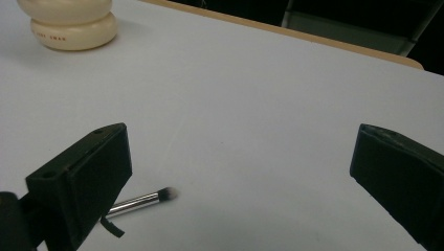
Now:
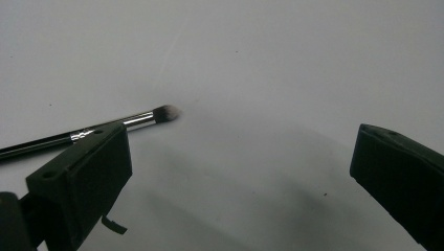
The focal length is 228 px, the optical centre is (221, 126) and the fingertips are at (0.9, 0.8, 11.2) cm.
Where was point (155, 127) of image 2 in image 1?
[159, 205]
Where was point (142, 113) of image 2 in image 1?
[149, 194]
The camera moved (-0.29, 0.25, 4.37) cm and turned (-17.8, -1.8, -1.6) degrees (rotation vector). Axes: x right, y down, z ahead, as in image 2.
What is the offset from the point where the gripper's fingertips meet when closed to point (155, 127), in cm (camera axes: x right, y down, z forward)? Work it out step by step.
In image 1: (159, 205)
Lens distortion: small
Corrected for the turn = (159, 205) rotated by (17.8, 1.8, 1.6) degrees = (169, 129)
Disparity in x = 169 − 155 = 14 px
Pixels from centre = 169 − 221 = -52 px
Depth = (focal length × move right − pixels from centre × move ahead) ÷ disparity = (228 × (-0.29) − (-52) × 4.37) ÷ 14 = (-66.12 − (-227.24)) ÷ 14 = 161.12 ÷ 14 = 11.5 cm
Right of the camera = (x − centre x) × depth ÷ focal length = (155 − 221) × 11.5 ÷ 228 = -3.3 cm
Down from the camera = (y − centre y) × depth ÷ focal length = (127 − 126) × 11.5 ÷ 228 = 0.1 cm
Offset = (right, down, depth) − fingertips = (-3.3, 0.1, 11.5) − (0.9, 0.8, 11.2) = (-4.2, -0.7, 0.3) cm
Is that point where the fingertips would close? maybe
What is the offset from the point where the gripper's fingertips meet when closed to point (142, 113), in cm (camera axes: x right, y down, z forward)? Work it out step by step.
In image 1: (149, 194)
Lens distortion: small
Corrected for the turn = (149, 194) rotated by (17.8, 1.8, 1.6) degrees = (159, 119)
Disparity in x = 159 − 142 = 17 px
Pixels from centre = 159 − 221 = -62 px
Depth = (focal length × move right − pixels from centre × move ahead) ÷ disparity = (228 × (-0.29) − (-62) × 4.37) ÷ 17 = (-66.12 − (-270.94)) ÷ 17 = 204.82 ÷ 17 = 12.0 cm
Right of the camera = (x − centre x) × depth ÷ focal length = (142 − 221) × 12.0 ÷ 228 = -4.2 cm
Down from the camera = (y − centre y) × depth ÷ focal length = (113 − 126) × 12.0 ÷ 228 = -0.7 cm
Offset = (right, down, depth) − fingertips = (-4.2, -0.7, 12.0) − (0.9, 0.8, 11.2) = (-5.1, -1.5, 0.8) cm
Is that point where the fingertips would close? no
